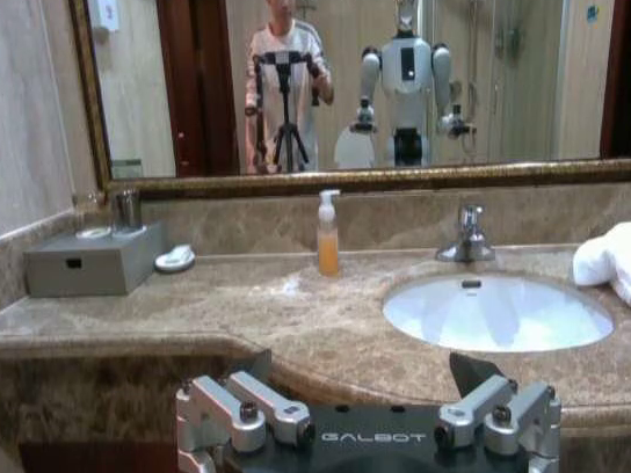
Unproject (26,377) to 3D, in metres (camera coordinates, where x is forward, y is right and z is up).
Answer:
(0.846, -0.619, -0.227)

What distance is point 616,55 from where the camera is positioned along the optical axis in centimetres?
189.9

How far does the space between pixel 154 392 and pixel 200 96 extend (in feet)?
5.860

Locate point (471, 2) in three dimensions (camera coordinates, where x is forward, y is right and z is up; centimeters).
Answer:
(170.9, 73.2, 82.4)

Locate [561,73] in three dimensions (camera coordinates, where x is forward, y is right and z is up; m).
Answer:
(2.394, 1.653, 0.821)

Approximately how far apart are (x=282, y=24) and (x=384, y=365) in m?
1.775

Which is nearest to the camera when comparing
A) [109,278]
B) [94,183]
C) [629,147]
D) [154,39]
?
[109,278]

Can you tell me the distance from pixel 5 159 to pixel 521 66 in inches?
113.59

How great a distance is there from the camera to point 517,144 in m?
2.740

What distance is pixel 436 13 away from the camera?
7.038 feet

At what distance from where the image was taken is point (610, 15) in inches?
76.54

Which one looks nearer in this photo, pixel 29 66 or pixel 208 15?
pixel 29 66

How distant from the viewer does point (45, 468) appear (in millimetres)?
972

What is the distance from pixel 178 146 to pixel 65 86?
0.606 metres

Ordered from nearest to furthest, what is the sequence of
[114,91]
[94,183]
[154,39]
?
[94,183], [114,91], [154,39]

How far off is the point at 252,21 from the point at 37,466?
1923 millimetres

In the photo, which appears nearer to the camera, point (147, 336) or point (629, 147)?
point (147, 336)

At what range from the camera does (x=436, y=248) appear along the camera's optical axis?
104.0cm

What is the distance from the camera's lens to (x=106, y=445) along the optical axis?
0.916 m

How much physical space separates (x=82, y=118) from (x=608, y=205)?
4.820ft

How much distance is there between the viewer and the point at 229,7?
226.7 centimetres

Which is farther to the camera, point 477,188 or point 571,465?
point 477,188

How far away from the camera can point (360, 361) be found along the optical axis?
0.637m
